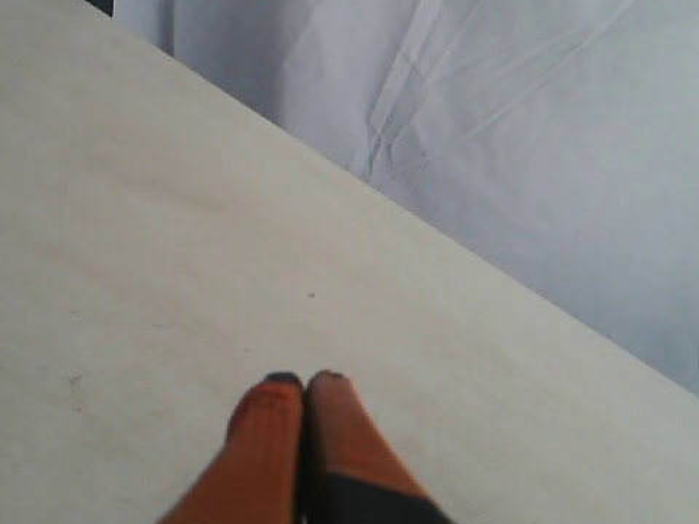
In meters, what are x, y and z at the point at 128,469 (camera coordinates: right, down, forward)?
(-0.096, 0.090, 0.312)

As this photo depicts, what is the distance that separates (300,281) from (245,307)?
0.069 meters

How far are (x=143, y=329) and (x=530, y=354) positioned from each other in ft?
1.245

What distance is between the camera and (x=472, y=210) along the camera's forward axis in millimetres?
886

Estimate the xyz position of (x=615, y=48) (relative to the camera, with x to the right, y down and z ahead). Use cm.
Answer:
(27.7, -22.4, 76.8)

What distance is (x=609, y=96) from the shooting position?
79.7 centimetres

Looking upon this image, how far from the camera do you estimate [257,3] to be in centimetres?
78.1

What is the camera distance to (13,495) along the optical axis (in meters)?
0.274

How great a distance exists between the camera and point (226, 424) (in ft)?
1.196

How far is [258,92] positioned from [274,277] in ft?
1.327

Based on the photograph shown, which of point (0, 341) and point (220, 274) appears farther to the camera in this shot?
point (220, 274)

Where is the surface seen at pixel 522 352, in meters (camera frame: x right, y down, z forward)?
(0.148, 0.078, 0.634)

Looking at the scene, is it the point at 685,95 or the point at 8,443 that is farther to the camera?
the point at 685,95

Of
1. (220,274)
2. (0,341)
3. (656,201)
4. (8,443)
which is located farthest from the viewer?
(656,201)

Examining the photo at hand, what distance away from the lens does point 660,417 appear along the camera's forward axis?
711 millimetres

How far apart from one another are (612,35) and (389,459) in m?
0.767

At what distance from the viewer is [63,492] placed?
287mm

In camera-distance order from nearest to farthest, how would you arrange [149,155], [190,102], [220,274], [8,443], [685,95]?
[8,443]
[220,274]
[149,155]
[190,102]
[685,95]

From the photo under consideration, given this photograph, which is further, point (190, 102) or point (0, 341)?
point (190, 102)

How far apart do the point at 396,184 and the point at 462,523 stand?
1.691 feet

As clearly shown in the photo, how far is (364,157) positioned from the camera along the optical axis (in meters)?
0.857

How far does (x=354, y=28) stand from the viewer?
30.46 inches
